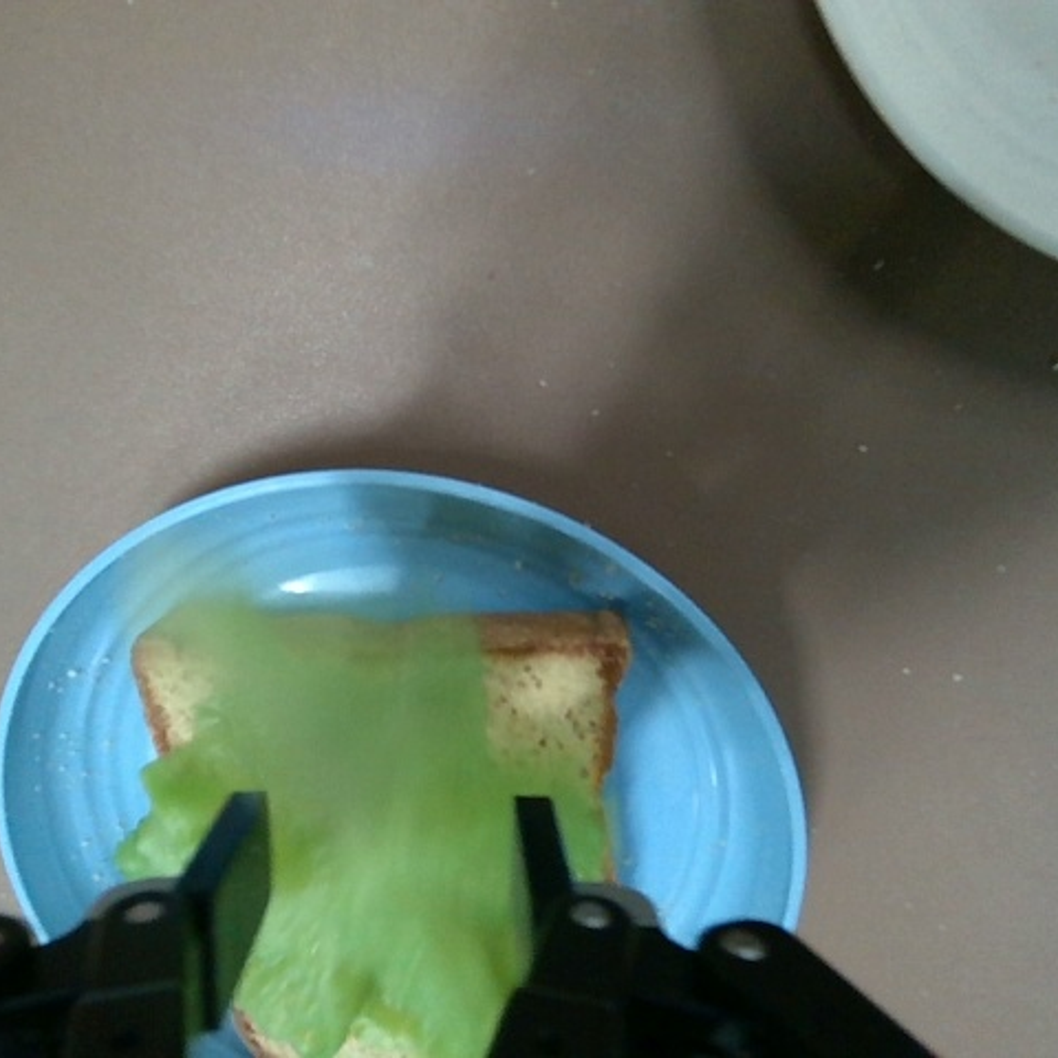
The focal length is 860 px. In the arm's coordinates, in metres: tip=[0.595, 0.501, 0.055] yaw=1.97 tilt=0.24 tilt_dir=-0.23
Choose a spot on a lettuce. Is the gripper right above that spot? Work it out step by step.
Lettuce: pixel (369, 794)
Spot straight below the gripper: (413, 779)
Gap right in the picture ≈ -0.010 m
Gap up in the picture ≈ -0.004 m
Picture right, in the arm's axes = (cos(yaw), sin(yaw)) = (cos(1.97), sin(1.97)) = (-0.389, 0.921)
Picture up, in the arm's axes = (-sin(yaw), cos(yaw)) = (-0.921, -0.389)
Move = gap right · picture right + gap up · picture up = -0.010 · (-0.389, 0.921) + (-0.004) · (-0.921, -0.389) = (0.008, -0.008) m
Goal = tip + move = (0.595, 0.501) + (0.008, -0.008) = (0.603, 0.493) m
Distance to move = √(0.008² + (-0.008)²) = 0.011 m
Lined up (within 0.02 m)? 0.011 < 0.02, so yes
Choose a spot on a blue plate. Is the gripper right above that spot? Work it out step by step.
Blue plate: pixel (73, 708)
Spot straight below the gripper: (413, 779)
Gap right in the picture ≈ -0.092 m
Gap up in the picture ≈ -0.001 m
Picture right, in the arm's axes = (cos(yaw), sin(yaw)) = (cos(1.97), sin(1.97)) = (-0.389, 0.921)
Picture up, in the arm's axes = (-sin(yaw), cos(yaw)) = (-0.921, -0.389)
Move = gap right · picture right + gap up · picture up = -0.092 · (-0.389, 0.921) + (-0.001) · (-0.921, -0.389) = (0.037, -0.084) m
Goal = tip + move = (0.595, 0.501) + (0.037, -0.084) = (0.632, 0.417) m
Distance to move = √(0.037² + (-0.084)²) = 0.092 m
Lined up (within 0.02 m)? 0.092 ≥ 0.02, so no
